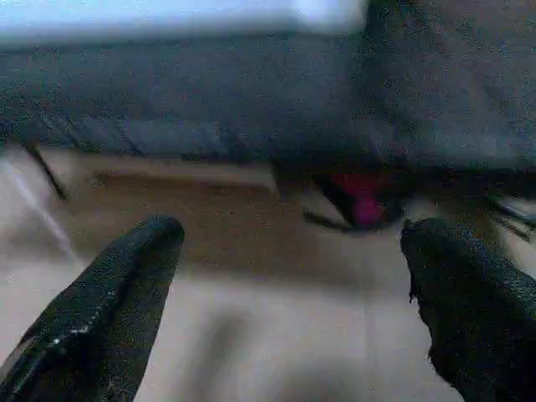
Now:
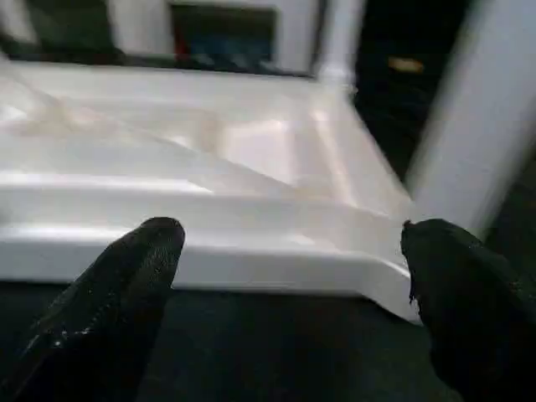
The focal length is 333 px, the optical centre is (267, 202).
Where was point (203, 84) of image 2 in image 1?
out of view
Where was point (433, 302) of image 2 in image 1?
on the gripper
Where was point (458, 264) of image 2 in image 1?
on the gripper
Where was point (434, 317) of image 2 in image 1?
on the gripper
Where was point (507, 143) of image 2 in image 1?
out of view
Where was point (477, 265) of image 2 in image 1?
on the gripper
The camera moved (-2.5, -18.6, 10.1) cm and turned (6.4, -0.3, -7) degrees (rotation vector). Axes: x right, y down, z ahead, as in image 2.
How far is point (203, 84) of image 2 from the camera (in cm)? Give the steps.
Same point in image 1: out of view, so can't triangulate
Estimated depth ≈ 47.0 cm
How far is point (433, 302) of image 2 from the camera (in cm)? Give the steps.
Same point in image 1: it moves with the camera, so can't triangulate
Estimated depth ≈ 8.2 cm
